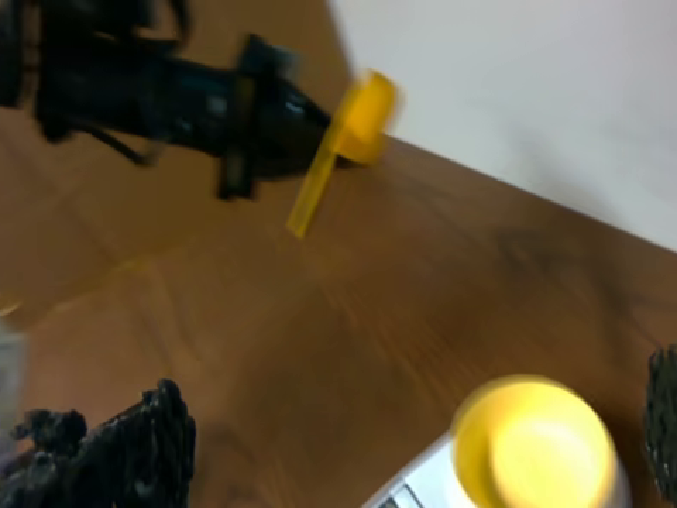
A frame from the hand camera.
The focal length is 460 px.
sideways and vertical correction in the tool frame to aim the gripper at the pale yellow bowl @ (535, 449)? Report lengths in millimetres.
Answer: 109 millimetres to the right, then 237 millimetres down
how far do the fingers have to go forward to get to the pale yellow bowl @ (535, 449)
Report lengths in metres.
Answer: approximately 0.207 metres
